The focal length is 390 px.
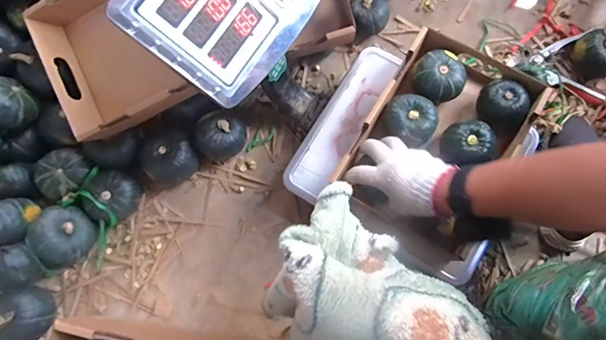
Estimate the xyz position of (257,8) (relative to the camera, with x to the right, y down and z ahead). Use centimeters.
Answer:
(-5.1, -18.4, 45.2)

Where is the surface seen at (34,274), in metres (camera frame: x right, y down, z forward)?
(-0.448, 0.175, 0.709)

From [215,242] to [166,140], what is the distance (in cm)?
20.3

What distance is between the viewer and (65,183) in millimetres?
723

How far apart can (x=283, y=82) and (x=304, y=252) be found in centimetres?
44.1

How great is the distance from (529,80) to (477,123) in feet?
0.351

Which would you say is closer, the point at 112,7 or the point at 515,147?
the point at 112,7

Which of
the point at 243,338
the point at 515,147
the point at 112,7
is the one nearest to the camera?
the point at 112,7

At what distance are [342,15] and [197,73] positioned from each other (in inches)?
14.42

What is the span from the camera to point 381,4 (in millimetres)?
738

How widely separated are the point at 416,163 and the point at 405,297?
0.275 meters

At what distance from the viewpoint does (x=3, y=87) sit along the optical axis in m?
0.705

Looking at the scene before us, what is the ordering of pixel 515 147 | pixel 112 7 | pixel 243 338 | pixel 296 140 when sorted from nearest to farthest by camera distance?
pixel 112 7
pixel 515 147
pixel 243 338
pixel 296 140

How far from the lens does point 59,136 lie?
0.742 meters

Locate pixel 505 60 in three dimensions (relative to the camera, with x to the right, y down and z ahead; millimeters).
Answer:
(398, -216, 736)

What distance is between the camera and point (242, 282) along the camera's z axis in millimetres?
744

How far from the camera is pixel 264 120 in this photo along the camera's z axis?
2.513ft

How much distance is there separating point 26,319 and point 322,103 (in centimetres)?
60.3

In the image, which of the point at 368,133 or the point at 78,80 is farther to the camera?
the point at 78,80

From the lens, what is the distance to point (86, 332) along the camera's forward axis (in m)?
0.514

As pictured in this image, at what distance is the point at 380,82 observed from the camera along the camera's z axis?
66.6 cm

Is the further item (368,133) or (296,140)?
(296,140)

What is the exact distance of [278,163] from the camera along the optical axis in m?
0.752
